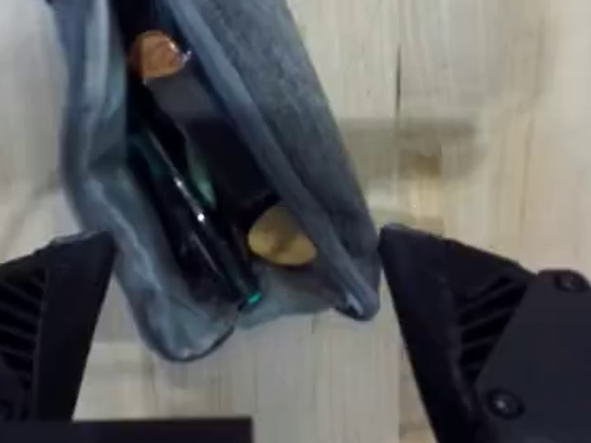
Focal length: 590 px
> need distance the surface at x=196, y=350 to the surface at x=220, y=77
1: 5.6 cm
2: 11.7 cm
2
> Depth estimate for the surface at x=277, y=434, please.
1: 70.1 cm
2: 152.2 cm
3: 14.9 cm
4: 32.3 cm
4
> how far the surface at x=386, y=5 from the surface at x=277, y=434
1: 22.8 cm
2: 5.3 cm
3: 2.5 cm
4: 11.0 cm
1
> Give me the depth of the surface at x=220, y=77.
1: 9.0 cm
2: 18.8 cm
2
> Range to the surface at x=304, y=95?
1: 13.9 cm
2: 20.8 cm
2
> What's the camera depth reading for the surface at x=386, y=5?
1: 9.3 cm
2: 27.8 cm
3: 13.4 cm
4: 19.3 cm
2
